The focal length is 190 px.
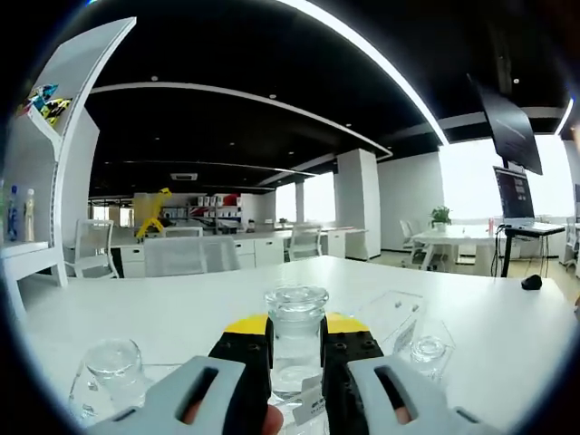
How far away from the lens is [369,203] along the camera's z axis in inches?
162.03

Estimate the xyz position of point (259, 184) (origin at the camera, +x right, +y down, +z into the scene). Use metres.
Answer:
(-1.086, -1.072, 5.596)

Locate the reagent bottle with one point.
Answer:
(295,337)

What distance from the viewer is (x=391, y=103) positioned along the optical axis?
2.507 meters

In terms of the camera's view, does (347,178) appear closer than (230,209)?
Yes

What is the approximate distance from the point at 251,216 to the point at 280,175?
1443 millimetres

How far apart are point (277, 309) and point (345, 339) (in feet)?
0.142

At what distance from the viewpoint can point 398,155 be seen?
14.605 feet

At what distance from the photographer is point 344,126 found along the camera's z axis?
3191 mm

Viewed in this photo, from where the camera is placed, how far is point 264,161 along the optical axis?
191.93 inches

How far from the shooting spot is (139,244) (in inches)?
59.03

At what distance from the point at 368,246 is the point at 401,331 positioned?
4.222 metres

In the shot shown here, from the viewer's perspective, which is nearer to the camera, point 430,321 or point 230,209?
point 430,321

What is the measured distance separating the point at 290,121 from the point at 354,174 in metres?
1.926

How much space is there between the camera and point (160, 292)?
467 mm

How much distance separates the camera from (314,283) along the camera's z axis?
63.0cm

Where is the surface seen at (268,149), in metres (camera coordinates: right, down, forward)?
(-0.637, -1.642, 4.243)

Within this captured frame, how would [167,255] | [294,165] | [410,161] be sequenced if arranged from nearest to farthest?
[167,255], [410,161], [294,165]
